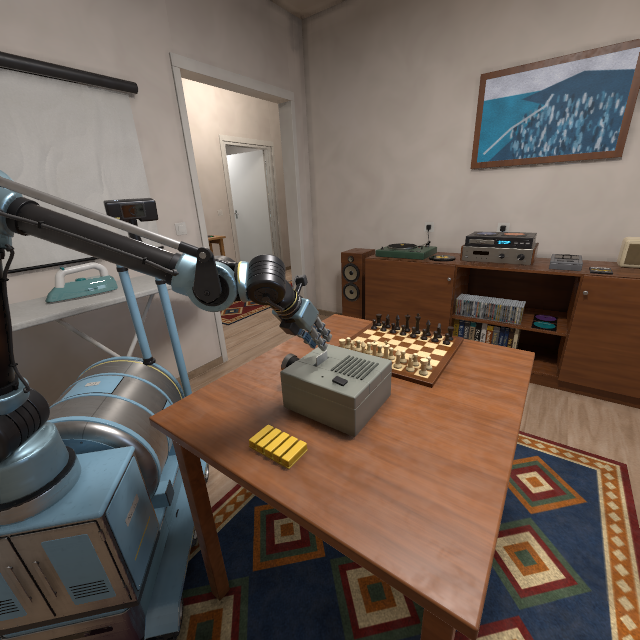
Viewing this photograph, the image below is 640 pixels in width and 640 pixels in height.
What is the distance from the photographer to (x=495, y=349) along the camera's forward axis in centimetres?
111.7

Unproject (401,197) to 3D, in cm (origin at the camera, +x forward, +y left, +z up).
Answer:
(277.4, -69.5, 104.5)

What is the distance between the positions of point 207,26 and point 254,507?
287.5cm

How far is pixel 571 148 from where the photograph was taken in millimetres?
2043

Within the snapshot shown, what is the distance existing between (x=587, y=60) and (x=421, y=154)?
3.399 ft

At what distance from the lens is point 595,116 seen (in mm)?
1938

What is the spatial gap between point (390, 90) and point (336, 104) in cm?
50.5

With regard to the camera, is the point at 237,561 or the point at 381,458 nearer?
the point at 381,458

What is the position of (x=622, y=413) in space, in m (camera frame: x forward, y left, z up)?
(1.901, -1.769, -0.547)

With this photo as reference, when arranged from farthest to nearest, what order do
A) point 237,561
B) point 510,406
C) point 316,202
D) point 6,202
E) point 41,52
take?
point 316,202 → point 41,52 → point 237,561 → point 510,406 → point 6,202

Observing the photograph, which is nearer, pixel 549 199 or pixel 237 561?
pixel 237 561

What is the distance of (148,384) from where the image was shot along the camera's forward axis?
4.026 ft

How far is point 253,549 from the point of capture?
1.26m

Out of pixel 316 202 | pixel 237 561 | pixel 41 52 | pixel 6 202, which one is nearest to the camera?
pixel 6 202

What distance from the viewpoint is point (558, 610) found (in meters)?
1.03

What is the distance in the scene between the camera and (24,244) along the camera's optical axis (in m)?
1.57

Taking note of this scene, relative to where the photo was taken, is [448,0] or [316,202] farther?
[316,202]

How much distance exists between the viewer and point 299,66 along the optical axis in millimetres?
2860

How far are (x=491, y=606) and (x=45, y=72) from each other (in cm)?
280.0

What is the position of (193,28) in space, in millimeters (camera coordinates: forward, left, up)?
(2063, 803, 1850)

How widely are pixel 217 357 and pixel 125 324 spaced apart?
793 millimetres

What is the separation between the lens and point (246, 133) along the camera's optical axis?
477.4 centimetres

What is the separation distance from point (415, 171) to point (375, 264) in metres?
0.83
